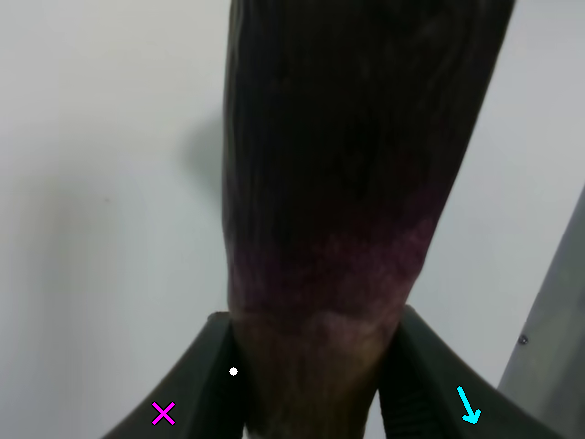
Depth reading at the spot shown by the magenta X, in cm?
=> 8.1 cm
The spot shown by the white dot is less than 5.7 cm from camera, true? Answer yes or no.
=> No
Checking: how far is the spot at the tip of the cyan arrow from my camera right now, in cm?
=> 7.7 cm
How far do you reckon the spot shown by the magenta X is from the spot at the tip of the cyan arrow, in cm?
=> 4.4 cm
